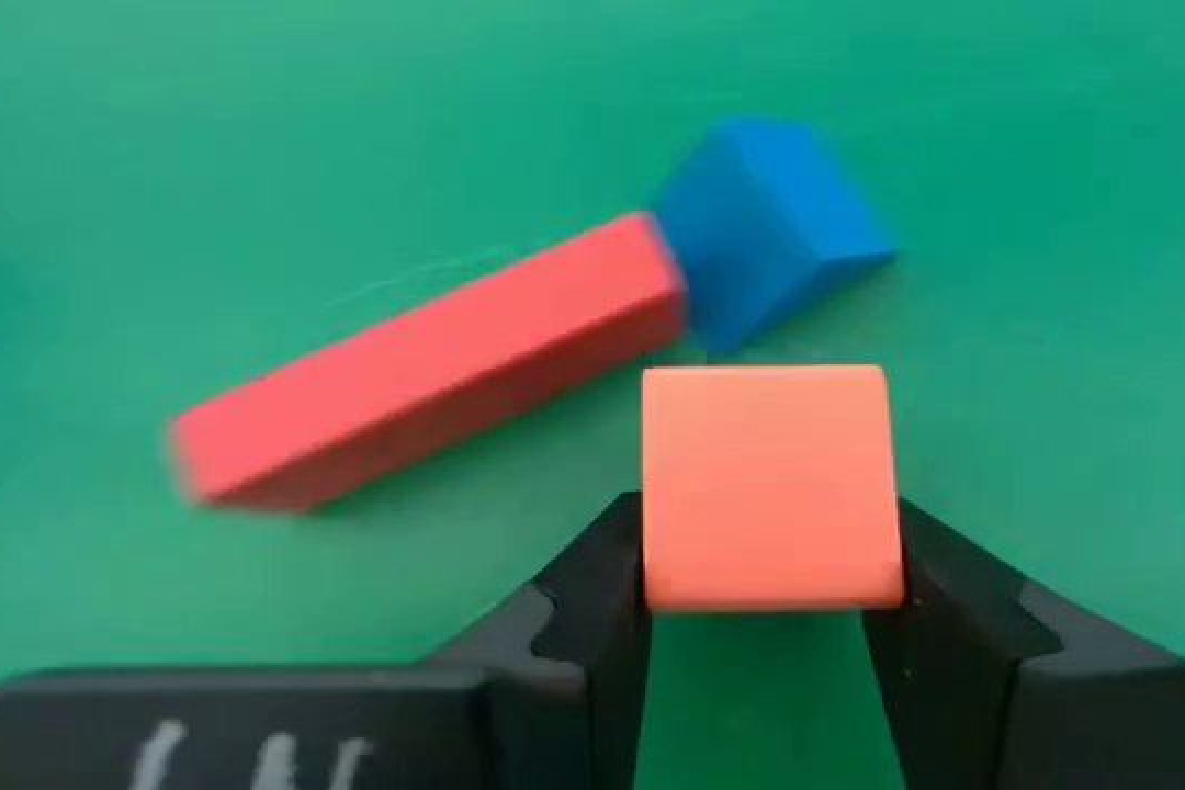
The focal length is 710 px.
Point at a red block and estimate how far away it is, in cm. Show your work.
Position in the image: (479, 354)
Edges: (187, 487), (672, 266)
Size in the image = sqrt((672 - 187)**2 + (487 - 266)**2) = 533 px
Actual size ~ 7.4 cm
Depth = focal length * actual size / size in the image = 710 * 7.4 / 533 = 9.9 cm
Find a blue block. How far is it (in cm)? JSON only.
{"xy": [771, 231], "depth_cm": 10.8}
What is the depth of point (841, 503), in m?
0.084
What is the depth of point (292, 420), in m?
0.097
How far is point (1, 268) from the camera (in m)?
0.134
